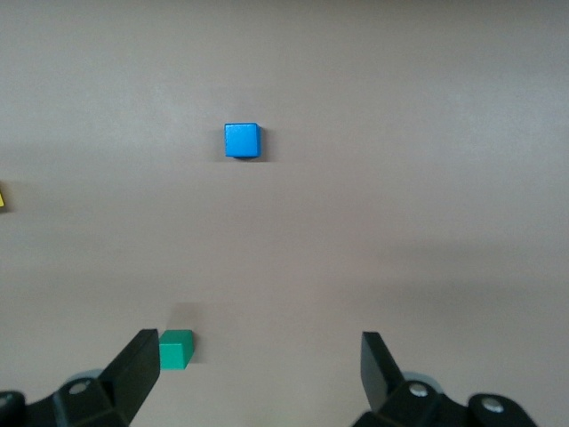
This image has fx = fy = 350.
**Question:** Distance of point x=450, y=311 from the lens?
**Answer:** Roughly 602 millimetres

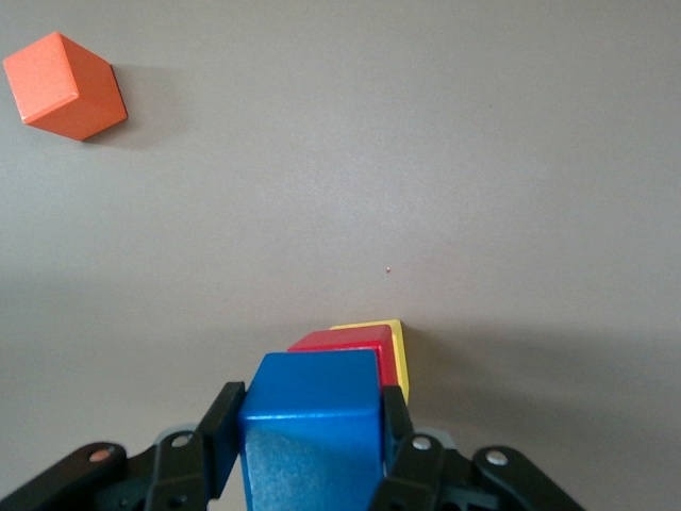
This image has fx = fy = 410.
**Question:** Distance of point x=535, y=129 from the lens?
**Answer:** Roughly 268 millimetres

